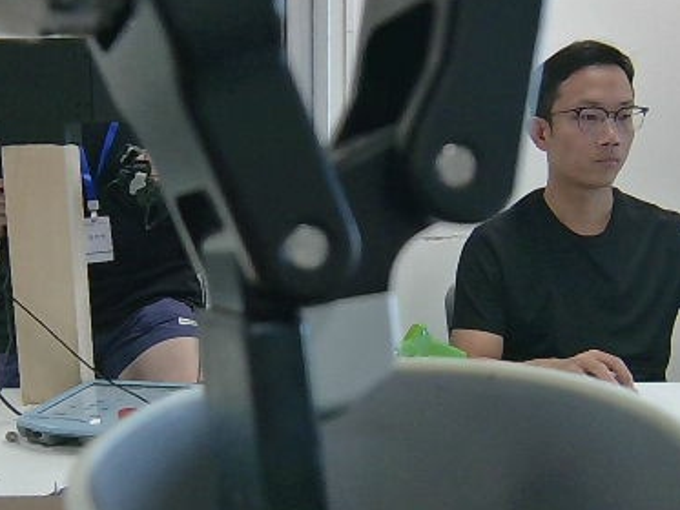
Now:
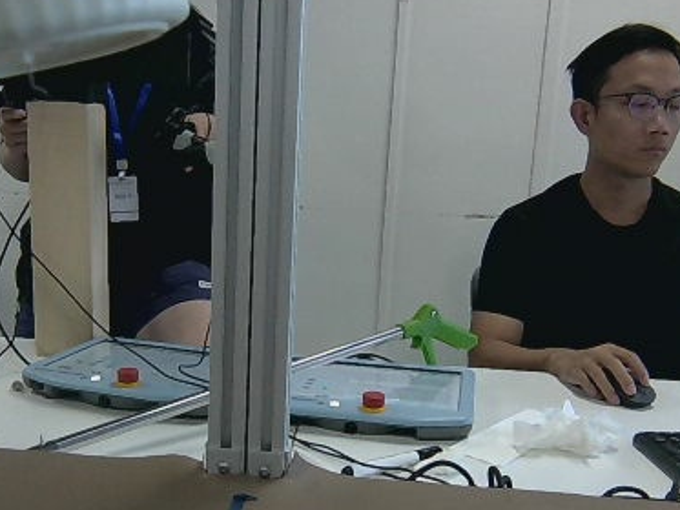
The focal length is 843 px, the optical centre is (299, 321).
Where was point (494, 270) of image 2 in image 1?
[471, 287]
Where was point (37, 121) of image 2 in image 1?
[12, 165]
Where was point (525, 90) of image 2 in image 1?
hidden
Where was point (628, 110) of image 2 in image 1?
[578, 124]
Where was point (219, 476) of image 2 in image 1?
hidden
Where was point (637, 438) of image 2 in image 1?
hidden
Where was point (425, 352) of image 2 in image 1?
hidden
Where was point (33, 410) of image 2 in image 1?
[33, 460]
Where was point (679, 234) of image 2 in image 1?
[644, 240]
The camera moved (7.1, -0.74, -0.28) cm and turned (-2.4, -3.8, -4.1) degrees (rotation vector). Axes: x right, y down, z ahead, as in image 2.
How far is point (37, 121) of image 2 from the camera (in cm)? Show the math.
In image 1: (12, 165)
Lens distortion: small
With the camera's turn undone = (12, 165) rotated by (2.4, 3.8, 4.1) degrees = (84, 114)
Parallax in x = 84 − 37 = 47 px
Pixels from centre = 84 − 299 = -215 px
Depth = (focal length × move right − pixels from centre × move ahead) ÷ parallax = (843 × 7.1 − (-215) × (-0.28)) ÷ 47 = (5985.3 − 60.2) ÷ 47 = 5925.1 ÷ 47 = 126.1 cm
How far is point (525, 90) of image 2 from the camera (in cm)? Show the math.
In image 1: hidden, so can't triangulate
Estimated depth ≈ 241.1 cm
